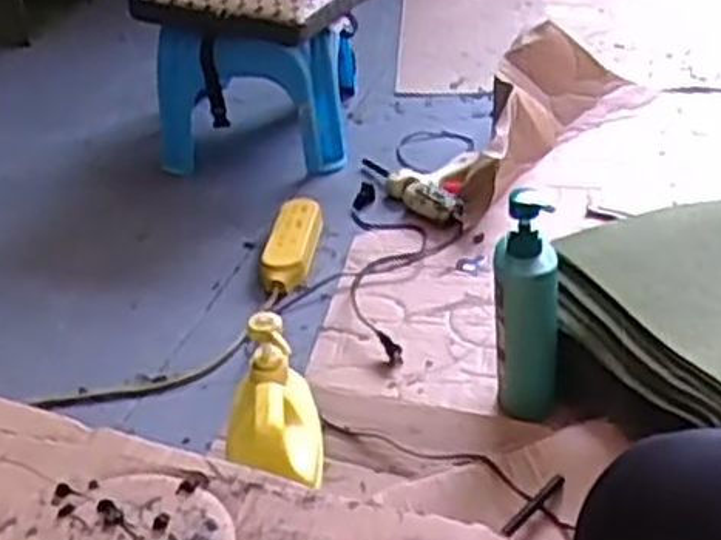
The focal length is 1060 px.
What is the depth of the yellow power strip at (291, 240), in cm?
143.3
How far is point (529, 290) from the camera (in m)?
1.079
